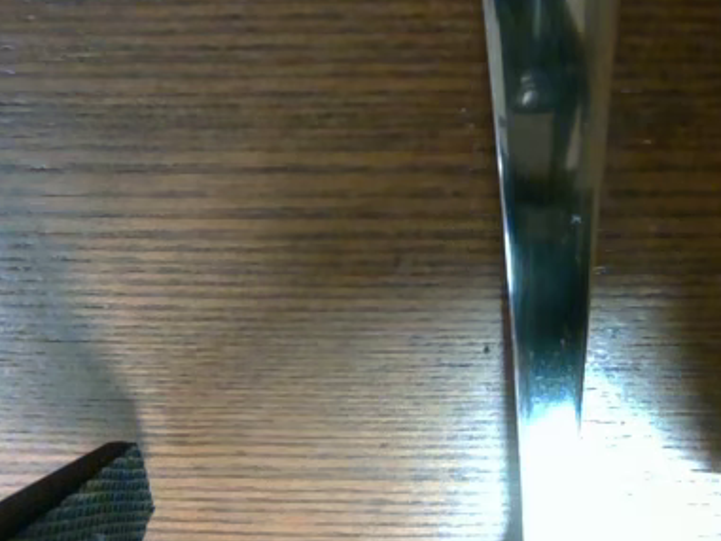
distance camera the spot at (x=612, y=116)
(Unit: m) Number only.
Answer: 0.073
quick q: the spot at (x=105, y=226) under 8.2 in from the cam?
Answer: Yes
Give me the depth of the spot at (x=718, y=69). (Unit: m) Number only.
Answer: 0.069
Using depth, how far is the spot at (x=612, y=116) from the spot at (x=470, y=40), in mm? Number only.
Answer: 20
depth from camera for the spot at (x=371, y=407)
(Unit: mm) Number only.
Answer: 98
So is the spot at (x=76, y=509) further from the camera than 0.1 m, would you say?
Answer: No
